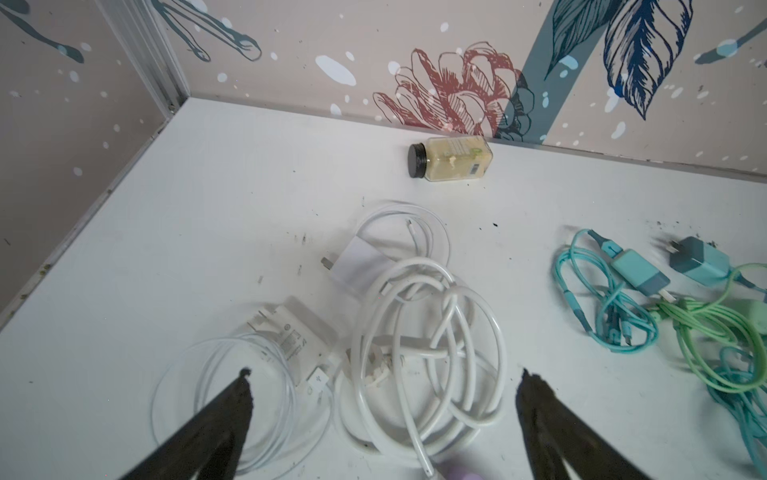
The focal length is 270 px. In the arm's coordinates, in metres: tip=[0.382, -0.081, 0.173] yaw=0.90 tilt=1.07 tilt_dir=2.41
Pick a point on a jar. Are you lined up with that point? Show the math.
Jar: pixel (459, 157)
Going straight down, the gripper lands at: (359, 413)
Error right in the picture ~ 0.117 m
Error up in the picture ~ 0.264 m
Picture right, in the arm's axes = (cos(yaw), sin(yaw)) = (cos(0.90), sin(0.90)) = (0.622, 0.783)
Picture up, in the arm's axes = (-sin(yaw), cos(yaw)) = (-0.783, 0.622)
Move = error right * picture right + error up * picture up = 0.117 * (0.622, 0.783) + 0.264 * (-0.783, 0.622) = (-0.134, 0.256) m
Target = tip + move = (0.382, -0.081) + (-0.134, 0.256) = (0.248, 0.175) m
Length of the move = sqrt((-0.134)**2 + 0.256**2) = 0.289 m
Lined up (within 0.02 m)? 0.289 >= 0.02, so no
